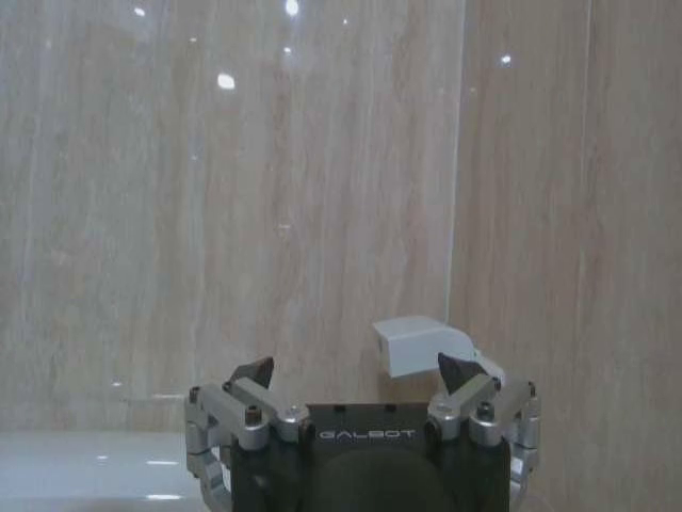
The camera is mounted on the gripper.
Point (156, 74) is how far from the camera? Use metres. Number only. 0.448
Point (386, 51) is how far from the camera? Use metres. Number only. 0.514
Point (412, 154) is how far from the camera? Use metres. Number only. 0.505
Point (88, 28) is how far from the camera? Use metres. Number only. 0.438
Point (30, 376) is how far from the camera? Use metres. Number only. 0.389
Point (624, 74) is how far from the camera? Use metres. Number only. 0.318
